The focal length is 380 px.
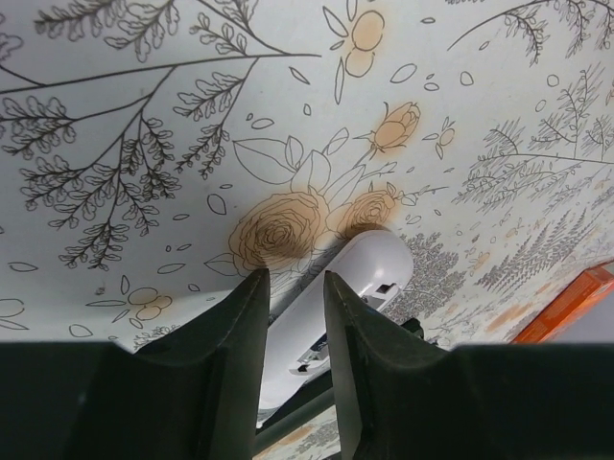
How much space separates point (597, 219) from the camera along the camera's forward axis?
1.083ft

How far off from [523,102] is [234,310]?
14.7 centimetres

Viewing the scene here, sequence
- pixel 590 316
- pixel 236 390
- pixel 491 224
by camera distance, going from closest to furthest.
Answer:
pixel 236 390 < pixel 491 224 < pixel 590 316

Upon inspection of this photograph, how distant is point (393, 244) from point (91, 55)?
12.4cm

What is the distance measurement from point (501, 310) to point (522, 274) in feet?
0.217

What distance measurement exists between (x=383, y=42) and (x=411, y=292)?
0.165 meters

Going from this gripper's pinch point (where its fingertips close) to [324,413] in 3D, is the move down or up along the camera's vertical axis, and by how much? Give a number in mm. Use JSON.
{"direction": "down", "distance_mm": 136}

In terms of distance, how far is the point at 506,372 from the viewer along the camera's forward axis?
32 millimetres

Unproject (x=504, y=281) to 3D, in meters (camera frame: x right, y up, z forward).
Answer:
(0.173, -0.041, 0.317)

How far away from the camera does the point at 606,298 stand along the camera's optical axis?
66.1 centimetres

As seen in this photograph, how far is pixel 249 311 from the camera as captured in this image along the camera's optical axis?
10.0cm

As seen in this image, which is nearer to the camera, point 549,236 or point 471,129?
point 471,129

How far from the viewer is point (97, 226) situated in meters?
0.100

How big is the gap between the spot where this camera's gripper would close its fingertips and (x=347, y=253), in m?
0.024

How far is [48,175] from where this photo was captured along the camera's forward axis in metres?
0.086

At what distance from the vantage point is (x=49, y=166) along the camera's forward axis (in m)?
0.085

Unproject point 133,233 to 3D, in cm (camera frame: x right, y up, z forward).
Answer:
(-4.7, 0.0, 10.8)

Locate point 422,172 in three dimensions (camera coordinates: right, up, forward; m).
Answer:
(0.051, 0.025, 0.156)

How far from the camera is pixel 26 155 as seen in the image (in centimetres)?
8.1

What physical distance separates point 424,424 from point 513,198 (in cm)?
21.2

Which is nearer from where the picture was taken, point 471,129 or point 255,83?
point 255,83

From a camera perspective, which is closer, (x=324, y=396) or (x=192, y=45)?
(x=192, y=45)

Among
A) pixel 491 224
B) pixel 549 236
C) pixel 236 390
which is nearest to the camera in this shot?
pixel 236 390

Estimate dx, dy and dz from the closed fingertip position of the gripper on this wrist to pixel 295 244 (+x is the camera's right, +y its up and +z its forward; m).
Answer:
(0.000, 0.014, -0.003)

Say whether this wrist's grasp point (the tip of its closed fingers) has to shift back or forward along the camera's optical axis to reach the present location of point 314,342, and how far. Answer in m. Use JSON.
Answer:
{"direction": "forward", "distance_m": 0.019}

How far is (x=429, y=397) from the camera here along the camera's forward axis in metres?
0.039
